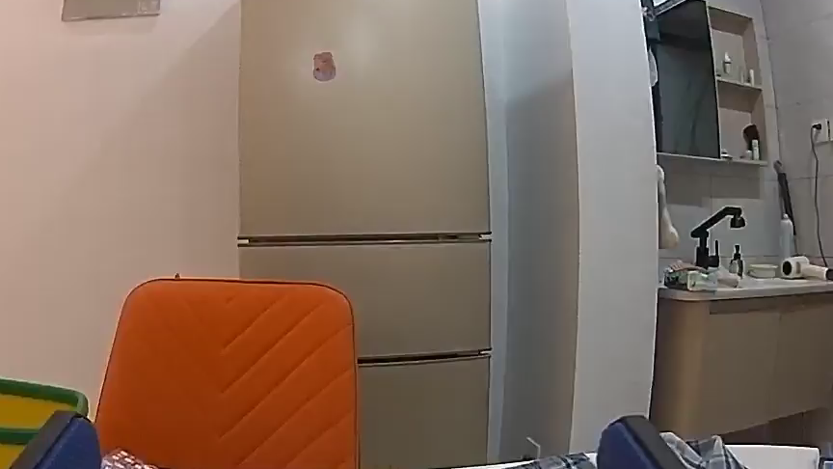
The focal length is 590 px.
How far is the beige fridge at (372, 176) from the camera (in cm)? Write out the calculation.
Real size ≈ 51.1 cm
Edge pixels: (240, 176), (487, 176)
Size in pixels = 487 − 240 = 247 px
Depth = focal length × real size / size in pixels = 590 × 51.1 / 247 = 122.1 cm
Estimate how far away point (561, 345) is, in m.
1.403
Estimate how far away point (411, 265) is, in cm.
120.3
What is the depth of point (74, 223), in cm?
162.4
